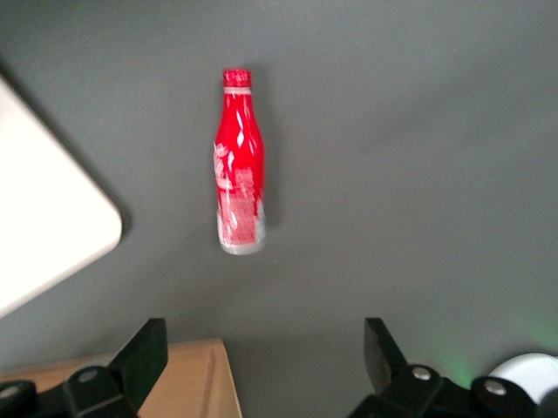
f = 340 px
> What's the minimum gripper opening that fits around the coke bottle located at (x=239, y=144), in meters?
0.050 meters
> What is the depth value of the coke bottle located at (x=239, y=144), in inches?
12.8 inches
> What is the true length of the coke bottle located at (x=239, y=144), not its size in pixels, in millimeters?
184 millimeters
